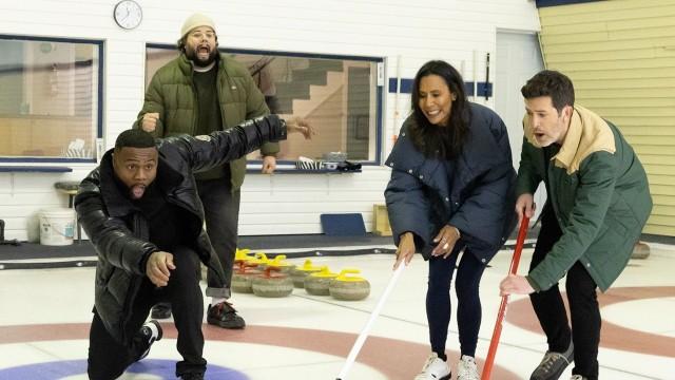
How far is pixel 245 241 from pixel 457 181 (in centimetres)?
699

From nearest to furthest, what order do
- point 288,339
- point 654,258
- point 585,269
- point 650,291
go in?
point 585,269
point 288,339
point 650,291
point 654,258

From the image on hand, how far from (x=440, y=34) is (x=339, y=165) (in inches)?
80.5

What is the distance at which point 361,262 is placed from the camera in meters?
9.65

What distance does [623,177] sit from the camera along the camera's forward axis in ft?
13.9

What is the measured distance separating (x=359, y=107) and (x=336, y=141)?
18.9 inches

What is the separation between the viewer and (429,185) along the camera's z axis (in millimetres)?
4477

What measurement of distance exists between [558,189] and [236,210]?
2.27 metres

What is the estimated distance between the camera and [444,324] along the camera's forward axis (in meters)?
4.57

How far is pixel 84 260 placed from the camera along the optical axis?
29.4 feet

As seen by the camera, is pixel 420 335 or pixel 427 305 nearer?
pixel 427 305

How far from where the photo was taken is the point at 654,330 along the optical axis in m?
6.18

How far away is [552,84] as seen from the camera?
404cm

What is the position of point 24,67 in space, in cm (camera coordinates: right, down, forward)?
(-305, -120, 1083)

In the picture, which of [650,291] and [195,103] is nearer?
[195,103]

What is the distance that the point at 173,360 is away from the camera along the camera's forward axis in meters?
5.01

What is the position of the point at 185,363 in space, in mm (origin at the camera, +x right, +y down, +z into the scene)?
(-594, 676, 4328)

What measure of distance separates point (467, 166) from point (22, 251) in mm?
6283

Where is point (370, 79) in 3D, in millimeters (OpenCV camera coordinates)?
(379, -1257, 12672)

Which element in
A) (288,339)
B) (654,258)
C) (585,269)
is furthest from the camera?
(654,258)

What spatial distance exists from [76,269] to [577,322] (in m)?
5.36

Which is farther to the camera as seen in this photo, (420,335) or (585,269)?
(420,335)

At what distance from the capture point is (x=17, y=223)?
34.9 ft
